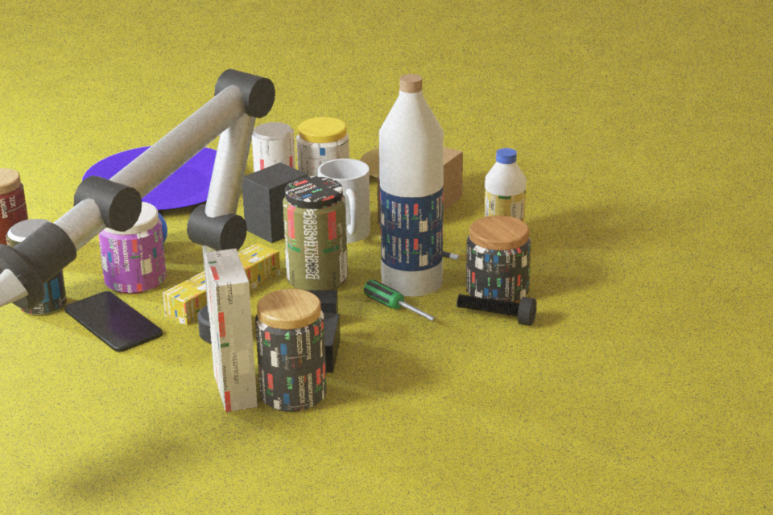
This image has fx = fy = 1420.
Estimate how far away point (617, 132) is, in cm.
252.6
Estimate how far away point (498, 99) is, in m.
2.674
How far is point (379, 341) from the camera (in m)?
1.901
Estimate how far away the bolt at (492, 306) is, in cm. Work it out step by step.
Real size ≈ 11.1 cm
Edge pixels: (456, 301), (535, 312)
Size in pixels = √((535 − 456)² + (312 − 301)²) = 80 px
Distance = focal length × real size / size in pixels = 1420 × 11.1 / 80 = 197.0 cm
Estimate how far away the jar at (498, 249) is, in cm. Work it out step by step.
Real size ≈ 11.9 cm
Edge pixels: (496, 300), (500, 216)
Size in pixels = √((500 − 496)² + (300 − 216)²) = 84 px
Distance = focal length × real size / size in pixels = 1420 × 11.9 / 84 = 201.2 cm
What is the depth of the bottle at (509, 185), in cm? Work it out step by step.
Real size ≈ 5.8 cm
Edge pixels: (485, 185), (525, 185)
Size in pixels = 525 − 485 = 40 px
Distance = focal length × real size / size in pixels = 1420 × 5.8 / 40 = 205.9 cm
